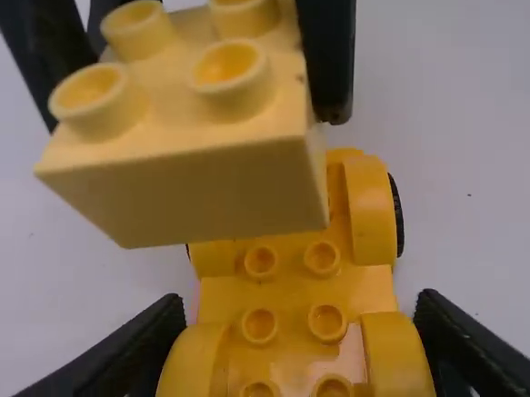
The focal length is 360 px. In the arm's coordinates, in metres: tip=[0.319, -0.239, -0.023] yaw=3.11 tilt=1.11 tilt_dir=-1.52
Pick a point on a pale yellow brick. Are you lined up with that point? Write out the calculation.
Pale yellow brick: pixel (186, 179)
Going straight down, the gripper lands at: (300, 311)
Gap right in the image ≈ -0.002 m
Gap up in the image ≈ -0.005 m, ignoring height (the point only appears above the landing spot because of the viewpoint)
Image right, in the arm's axes = (cos(yaw), sin(yaw)) = (cos(3.11), sin(3.11)) = (-1.000, 0.032)
Image up, in the arm's axes = (-sin(yaw), cos(yaw)) = (-0.032, -1.000)
Move = gap right * image right + gap up * image up = -0.002 * (-1.000, 0.032) + (-0.005) * (-0.032, -1.000) = (0.002, 0.005) m
New position = tip + move = (0.319, -0.239) + (0.002, 0.005) = (0.321, -0.234) m
Distance to move = sqrt(0.002^2 + 0.005^2) = 0.005 m
Lined up (within 0.02 m)? 0.005 < 0.02, so yes
